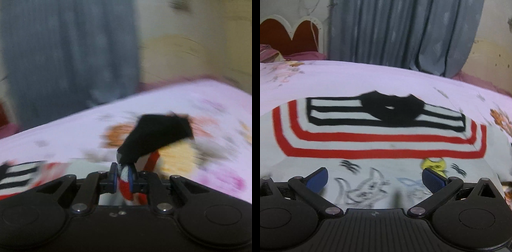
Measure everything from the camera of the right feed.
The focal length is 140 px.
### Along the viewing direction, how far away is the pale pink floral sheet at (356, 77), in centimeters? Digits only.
41

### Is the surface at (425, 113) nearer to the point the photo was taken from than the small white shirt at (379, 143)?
No.

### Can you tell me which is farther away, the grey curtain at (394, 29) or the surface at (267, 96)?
grey curtain at (394, 29)

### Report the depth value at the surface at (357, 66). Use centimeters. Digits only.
48

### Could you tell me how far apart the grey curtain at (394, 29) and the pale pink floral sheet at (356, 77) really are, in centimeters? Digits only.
116

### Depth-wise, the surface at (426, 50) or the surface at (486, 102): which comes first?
surface at (486, 102)

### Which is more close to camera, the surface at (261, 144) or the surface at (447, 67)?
surface at (261, 144)

